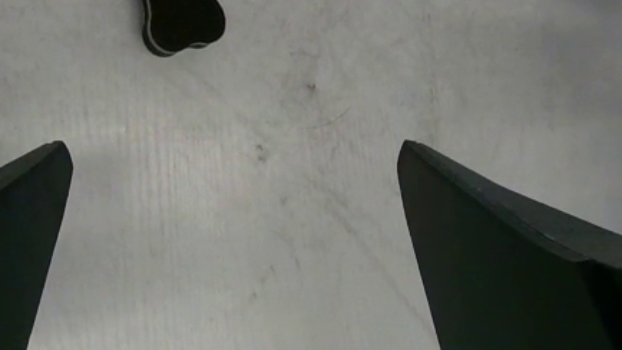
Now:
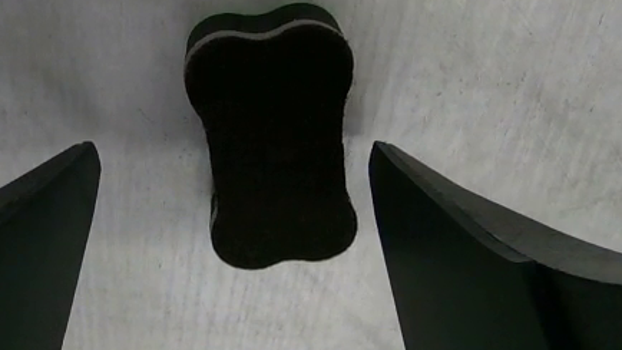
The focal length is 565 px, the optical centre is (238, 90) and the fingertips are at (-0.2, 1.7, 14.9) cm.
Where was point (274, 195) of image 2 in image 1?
out of view
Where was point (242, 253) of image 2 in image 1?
[168, 37]
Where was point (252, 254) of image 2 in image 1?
[173, 38]
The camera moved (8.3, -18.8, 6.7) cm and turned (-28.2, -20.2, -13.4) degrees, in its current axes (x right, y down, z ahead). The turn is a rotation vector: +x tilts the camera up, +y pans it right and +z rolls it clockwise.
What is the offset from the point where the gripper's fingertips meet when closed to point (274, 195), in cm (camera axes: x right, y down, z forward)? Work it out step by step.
Same point in image 1: out of view, so can't triangulate
Depth by eye ≈ 14.4 cm
Right of the camera = (x - centre x) × depth / focal length = (274 - 238) × 14.4 / 565 = 0.9 cm
Down from the camera = (y - centre y) × depth / focal length = (195 - 90) × 14.4 / 565 = 2.7 cm
From the fingertips = (right, down, depth) - fingertips = (0.9, 2.7, 14.4) - (-0.2, 1.7, 14.9) = (1.1, 1.0, -0.5) cm
Between the fingers? yes
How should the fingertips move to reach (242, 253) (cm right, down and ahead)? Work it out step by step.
Same point in image 1: (168, 37)
Lens distortion: small
With the camera's turn undone = (168, 37) rotated by (28.2, 20.2, 13.4) degrees = (436, -284)
Disparity in y = -284 - 253 = -537 px
Pixels from centre = -284 - 90 = -374 px
Depth = (focal length × move down - pixels from centre × move ahead) / disparity = (565 × (-18.8) - (-374) × 6.7) / (-537) = (-10622 - (-2505.8)) / (-537) = -8116.2 / (-537) = 15.1 cm
Right of the camera = (x - centre x) × depth / focal length = (242 - 238) × 15.1 / 565 = 0.1 cm
Down from the camera = (y - centre y) × depth / focal length = (253 - 90) × 15.1 / 565 = 4.4 cm
From the fingertips = (right, down, depth) - fingertips = (0.1, 4.4, 15.1) - (-0.2, 1.7, 14.9) = (0.3, 2.7, 0.2) cm
Between the fingers? maybe
